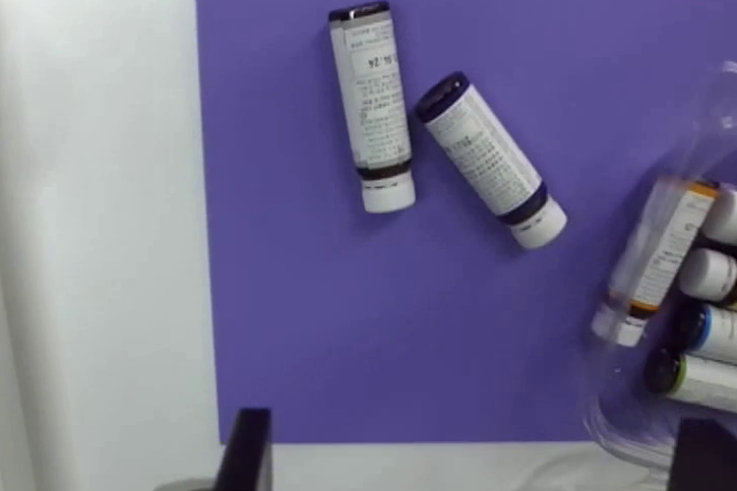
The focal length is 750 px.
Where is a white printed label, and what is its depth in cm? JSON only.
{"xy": [475, 139], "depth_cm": 29.7}
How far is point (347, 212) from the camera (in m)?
0.330
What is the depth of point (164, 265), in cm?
33.7
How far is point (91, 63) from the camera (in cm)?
30.2
